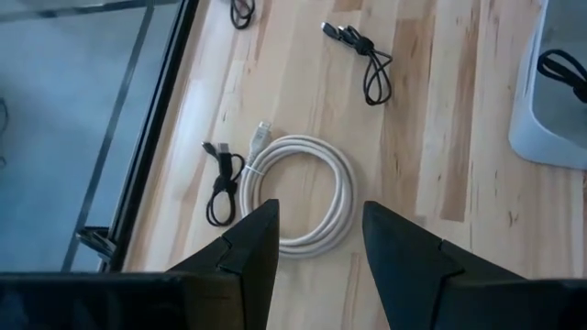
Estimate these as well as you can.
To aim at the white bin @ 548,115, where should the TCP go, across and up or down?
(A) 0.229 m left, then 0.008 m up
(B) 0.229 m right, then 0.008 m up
(B) 0.229 m right, then 0.008 m up
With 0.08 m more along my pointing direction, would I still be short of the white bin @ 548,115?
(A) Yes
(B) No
(A) Yes
